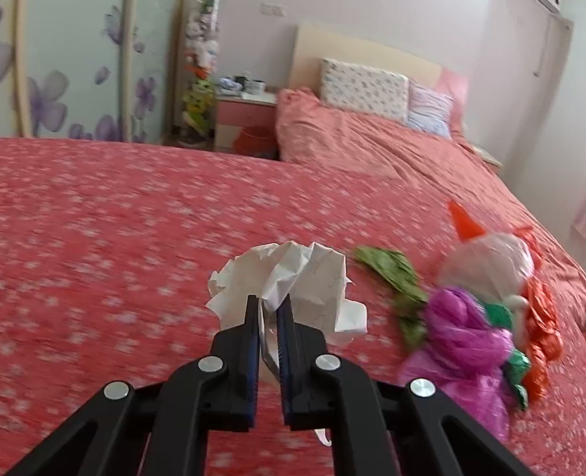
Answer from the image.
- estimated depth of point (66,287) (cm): 19.3
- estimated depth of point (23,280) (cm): 18.1
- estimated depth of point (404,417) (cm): 6.4
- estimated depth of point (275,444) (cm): 15.1
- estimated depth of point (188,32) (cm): 165.5
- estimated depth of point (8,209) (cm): 23.6
